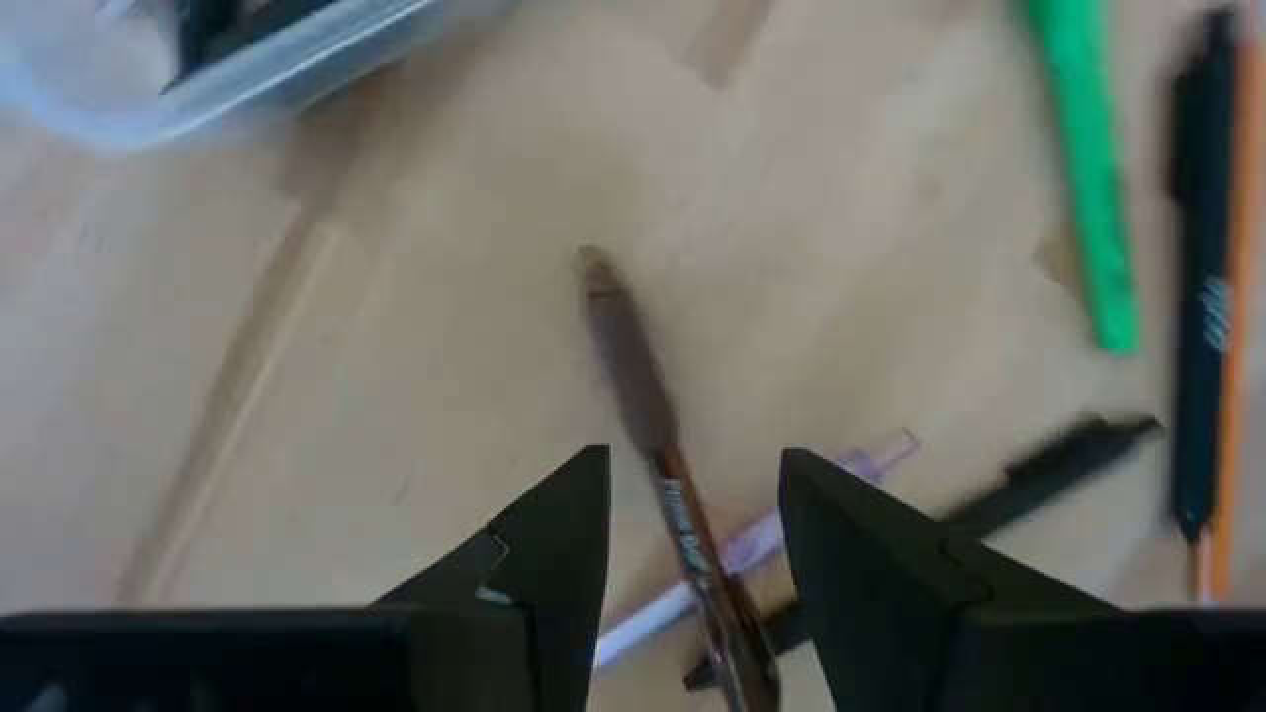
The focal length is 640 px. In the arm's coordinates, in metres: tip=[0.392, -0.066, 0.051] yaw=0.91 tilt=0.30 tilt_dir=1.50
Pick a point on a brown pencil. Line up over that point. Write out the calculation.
Brown pencil: at (637, 386)
Where the gripper would land: (637, 411)
Gap right in the picture ≈ 0.000 m
Gap up in the picture ≈ 0.006 m
Picture right, in the arm's axes = (cos(yaw), sin(yaw)) = (cos(0.91), sin(0.91)) = (0.614, 0.790)
Picture up, in the arm's axes = (-sin(yaw), cos(yaw)) = (-0.790, 0.614)
Move = gap right × picture right + gap up × picture up = 0.000 × (0.614, 0.790) + 0.006 × (-0.790, 0.614) = (-0.005, 0.004) m
Goal = tip + move = (0.392, -0.066) + (-0.005, 0.004) = (0.387, -0.062) m
Length of the move = √((-0.005)² + 0.004²) = 0.006 m
Already lined up (within 0.02 m)? 0.006 < 0.02, so yes
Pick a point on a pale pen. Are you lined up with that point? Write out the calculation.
Pale pen: at (758, 542)
Where the gripper would land: (637, 411)
Gap right in the picture ≈ 0.034 m
Gap up in the picture ≈ -0.038 m
Picture right, in the arm's axes = (cos(yaw), sin(yaw)) = (cos(0.91), sin(0.91)) = (0.614, 0.790)
Picture up, in the arm's axes = (-sin(yaw), cos(yaw)) = (-0.790, 0.614)
Move = gap right × picture right + gap up × picture up = 0.034 × (0.614, 0.790) + (-0.038) × (-0.790, 0.614) = (0.051, 0.004) m
Goal = tip + move = (0.392, -0.066) + (0.051, 0.004) = (0.443, -0.062) m
Length of the move = √(0.051² + 0.004²) = 0.051 m
Lined up (within 0.02 m)? 0.051 ≥ 0.02, so no
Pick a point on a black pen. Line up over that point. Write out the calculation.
Black pen: at (1029, 491)
Where the gripper would land: (637, 411)
Gap right in the picture ≈ 0.113 m
Gap up in the picture ≈ -0.030 m
Picture right, in the arm's axes = (cos(yaw), sin(yaw)) = (cos(0.91), sin(0.91)) = (0.614, 0.790)
Picture up, in the arm's axes = (-sin(yaw), cos(yaw)) = (-0.790, 0.614)
Move = gap right × picture right + gap up × picture up = 0.113 × (0.614, 0.790) + (-0.030) × (-0.790, 0.614) = (0.093, 0.071) m
Goal = tip + move = (0.392, -0.066) + (0.093, 0.071) = (0.485, 0.005) m
Length of the move = √(0.093² + 0.071²) = 0.117 m
Already lined up (within 0.02 m)? 0.117 ≥ 0.02, so no
